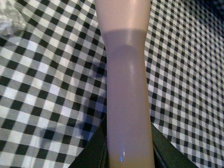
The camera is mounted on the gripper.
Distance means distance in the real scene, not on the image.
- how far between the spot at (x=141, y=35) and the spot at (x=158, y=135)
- Close to 6.1 cm.
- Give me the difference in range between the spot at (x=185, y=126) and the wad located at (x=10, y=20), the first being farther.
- It's 10.3 cm farther away.
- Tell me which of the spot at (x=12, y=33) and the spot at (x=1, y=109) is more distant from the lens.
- Farther: the spot at (x=12, y=33)
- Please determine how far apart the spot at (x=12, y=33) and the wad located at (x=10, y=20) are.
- About 1.5 cm, straight-line.
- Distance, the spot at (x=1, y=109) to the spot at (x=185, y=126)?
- It comes to 28.7 cm.
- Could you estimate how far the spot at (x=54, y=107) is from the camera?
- Close to 17.2 cm.
